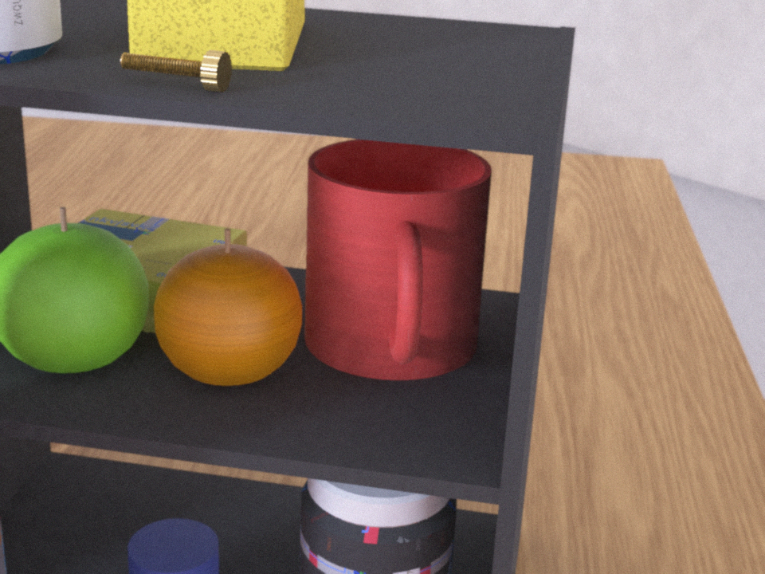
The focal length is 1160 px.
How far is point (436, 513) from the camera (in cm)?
50.9
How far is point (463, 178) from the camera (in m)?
0.541
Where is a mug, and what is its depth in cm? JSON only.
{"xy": [368, 253], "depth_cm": 49.0}
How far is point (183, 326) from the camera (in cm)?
47.2
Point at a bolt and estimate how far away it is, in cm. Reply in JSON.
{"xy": [206, 69], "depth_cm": 40.6}
